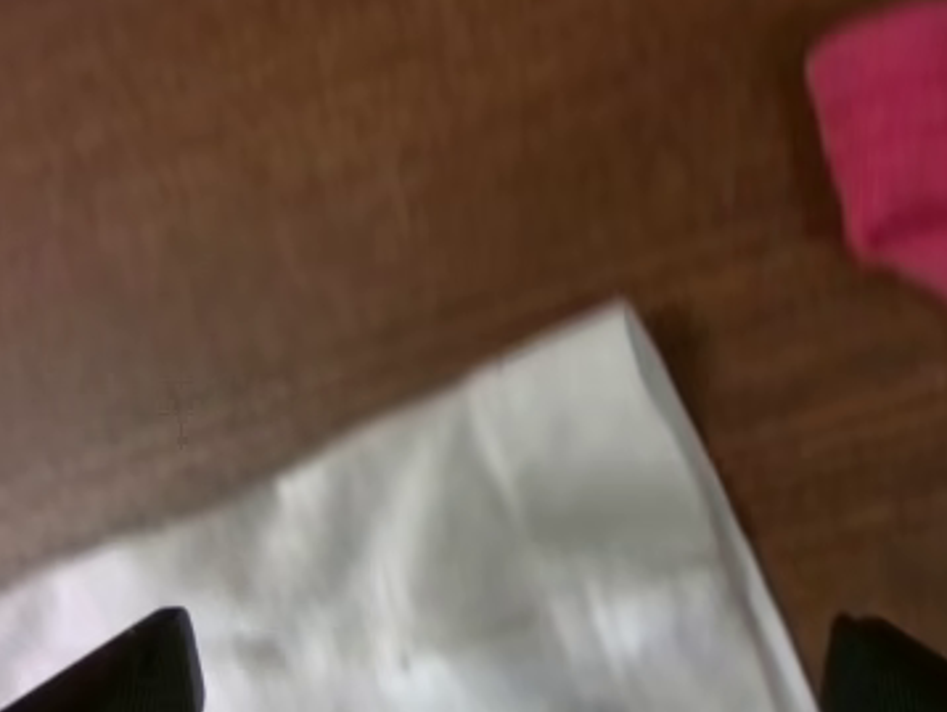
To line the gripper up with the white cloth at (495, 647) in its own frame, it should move 0.005 m left and 0.022 m down.
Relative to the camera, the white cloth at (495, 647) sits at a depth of 0.125 m.
